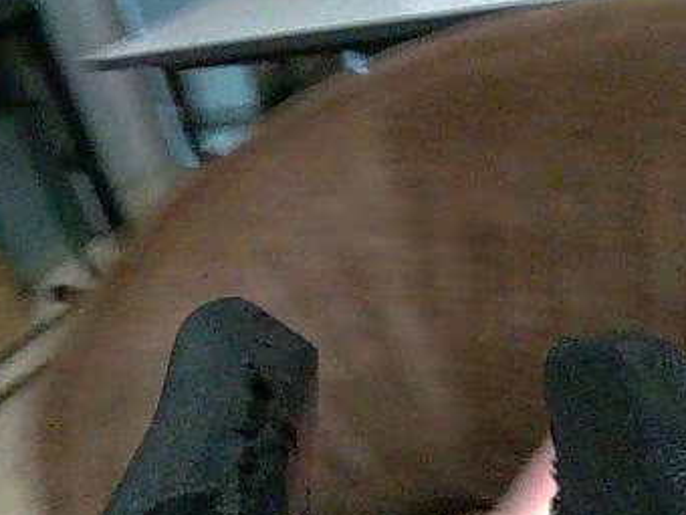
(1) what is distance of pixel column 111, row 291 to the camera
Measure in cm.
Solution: Approximately 57.4 centimeters.
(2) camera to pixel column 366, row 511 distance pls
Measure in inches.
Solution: It's roughly 24.0 inches from the lens.
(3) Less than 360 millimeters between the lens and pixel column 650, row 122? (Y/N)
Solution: N
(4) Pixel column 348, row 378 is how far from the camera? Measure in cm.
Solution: 58.5 centimeters or so.
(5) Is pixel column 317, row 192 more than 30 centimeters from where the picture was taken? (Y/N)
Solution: Y
